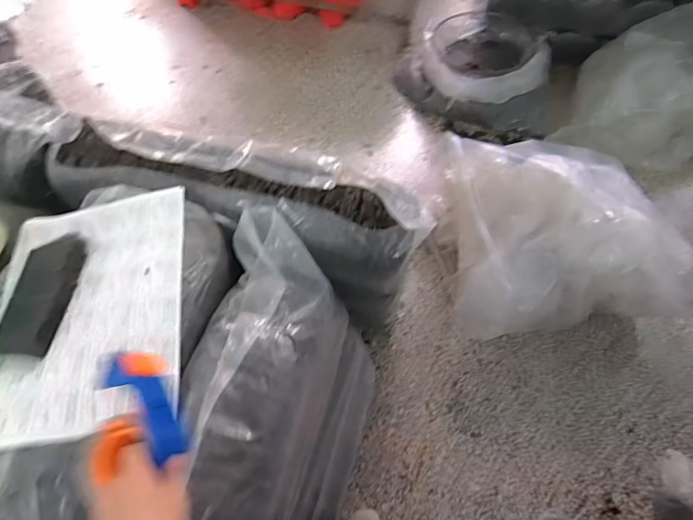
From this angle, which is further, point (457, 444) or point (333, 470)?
point (457, 444)

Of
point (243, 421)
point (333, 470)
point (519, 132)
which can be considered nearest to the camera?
point (243, 421)

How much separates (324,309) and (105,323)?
1.174 ft

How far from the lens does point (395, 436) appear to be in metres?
1.431

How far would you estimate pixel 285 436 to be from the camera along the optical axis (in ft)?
2.455

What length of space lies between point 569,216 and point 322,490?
3.500 feet

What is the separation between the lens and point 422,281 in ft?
5.568

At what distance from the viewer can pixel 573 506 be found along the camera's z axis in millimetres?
1339

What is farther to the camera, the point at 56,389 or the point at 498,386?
the point at 498,386

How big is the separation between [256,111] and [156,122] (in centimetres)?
47.8

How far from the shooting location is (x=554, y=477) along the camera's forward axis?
1381mm

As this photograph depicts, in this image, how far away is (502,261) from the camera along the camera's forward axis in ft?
4.728

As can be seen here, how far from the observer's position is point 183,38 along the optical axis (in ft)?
8.423

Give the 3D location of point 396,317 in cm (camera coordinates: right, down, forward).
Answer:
(18.0, 20.5, 162.0)

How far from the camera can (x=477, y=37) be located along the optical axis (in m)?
2.252

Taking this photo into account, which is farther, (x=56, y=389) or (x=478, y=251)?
(x=478, y=251)

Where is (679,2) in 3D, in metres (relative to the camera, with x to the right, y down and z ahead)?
(1.341, -1.033, 1.773)

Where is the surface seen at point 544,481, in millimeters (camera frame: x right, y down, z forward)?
(611, 680, 1374)

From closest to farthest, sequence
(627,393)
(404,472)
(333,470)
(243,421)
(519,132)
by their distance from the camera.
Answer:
(243,421)
(333,470)
(404,472)
(627,393)
(519,132)

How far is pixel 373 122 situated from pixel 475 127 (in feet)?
1.599

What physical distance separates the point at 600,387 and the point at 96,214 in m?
1.586

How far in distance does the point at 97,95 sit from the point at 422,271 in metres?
1.833

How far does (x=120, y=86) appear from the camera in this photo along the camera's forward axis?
2376 millimetres
